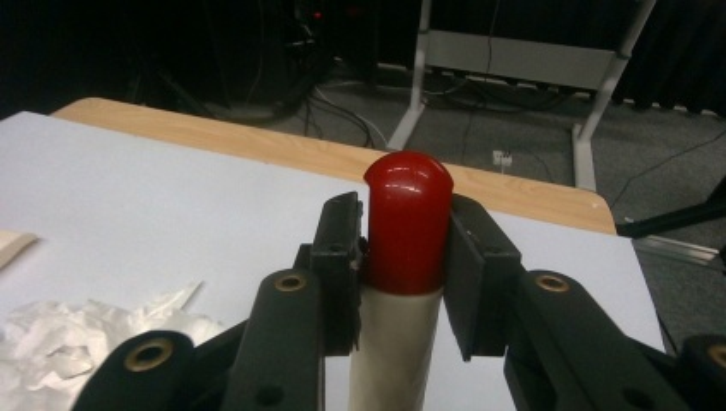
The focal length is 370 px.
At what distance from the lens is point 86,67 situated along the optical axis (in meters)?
1.228

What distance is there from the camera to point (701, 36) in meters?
1.605

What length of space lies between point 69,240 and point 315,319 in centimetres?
40.5

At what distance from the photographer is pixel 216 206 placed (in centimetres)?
39.6

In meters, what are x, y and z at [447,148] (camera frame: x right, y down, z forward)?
(0.364, -0.243, 1.588)

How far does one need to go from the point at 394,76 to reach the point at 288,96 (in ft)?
2.230

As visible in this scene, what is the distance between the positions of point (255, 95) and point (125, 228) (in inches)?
54.88

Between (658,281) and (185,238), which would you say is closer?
(185,238)

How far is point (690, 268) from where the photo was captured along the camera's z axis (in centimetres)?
118.8

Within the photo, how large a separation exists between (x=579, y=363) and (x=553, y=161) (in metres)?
1.664

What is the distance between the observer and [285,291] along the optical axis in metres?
0.067

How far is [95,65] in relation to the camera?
1.260 meters

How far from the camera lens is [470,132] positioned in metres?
1.680

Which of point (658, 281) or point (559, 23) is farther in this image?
point (559, 23)

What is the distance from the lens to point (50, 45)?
1.101 metres

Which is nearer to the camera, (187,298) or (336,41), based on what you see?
(187,298)

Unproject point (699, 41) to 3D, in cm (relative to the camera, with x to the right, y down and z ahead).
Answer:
(147.2, -71.3, 161.9)

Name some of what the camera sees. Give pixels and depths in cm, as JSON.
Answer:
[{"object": "red cap", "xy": [408, 220], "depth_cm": 8.3}]
